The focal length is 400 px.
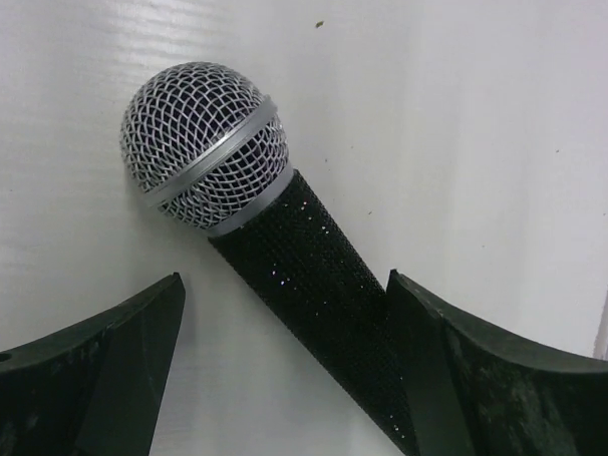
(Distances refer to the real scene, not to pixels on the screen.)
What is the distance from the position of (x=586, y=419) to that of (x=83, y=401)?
8.9 cm

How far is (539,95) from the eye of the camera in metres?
0.207

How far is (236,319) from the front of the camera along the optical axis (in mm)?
165

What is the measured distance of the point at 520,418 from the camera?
62 millimetres

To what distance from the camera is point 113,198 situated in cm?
14.1

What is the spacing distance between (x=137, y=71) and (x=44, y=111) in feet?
0.110

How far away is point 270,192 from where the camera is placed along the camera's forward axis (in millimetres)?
123

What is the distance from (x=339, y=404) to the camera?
0.192m

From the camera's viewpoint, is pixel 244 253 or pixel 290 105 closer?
pixel 244 253

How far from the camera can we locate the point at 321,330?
0.143 meters

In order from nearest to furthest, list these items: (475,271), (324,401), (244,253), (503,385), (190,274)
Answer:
(503,385) < (244,253) < (190,274) < (324,401) < (475,271)

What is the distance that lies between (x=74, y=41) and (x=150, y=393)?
117mm

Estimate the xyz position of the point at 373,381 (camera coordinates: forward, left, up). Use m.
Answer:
(0.152, -0.027, -0.060)

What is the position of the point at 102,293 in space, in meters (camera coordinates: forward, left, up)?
(0.145, 0.075, -0.024)

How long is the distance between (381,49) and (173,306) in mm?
135

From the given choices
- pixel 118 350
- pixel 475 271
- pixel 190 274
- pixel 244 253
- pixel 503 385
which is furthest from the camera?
pixel 475 271

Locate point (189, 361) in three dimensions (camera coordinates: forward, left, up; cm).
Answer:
(16.1, 4.7, -5.5)

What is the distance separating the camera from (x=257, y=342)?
0.560 feet

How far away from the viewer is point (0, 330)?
0.135m

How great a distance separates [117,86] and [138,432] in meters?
0.112

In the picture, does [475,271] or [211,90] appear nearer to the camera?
[211,90]

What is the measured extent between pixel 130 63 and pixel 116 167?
0.120 ft

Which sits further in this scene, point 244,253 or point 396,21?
point 396,21
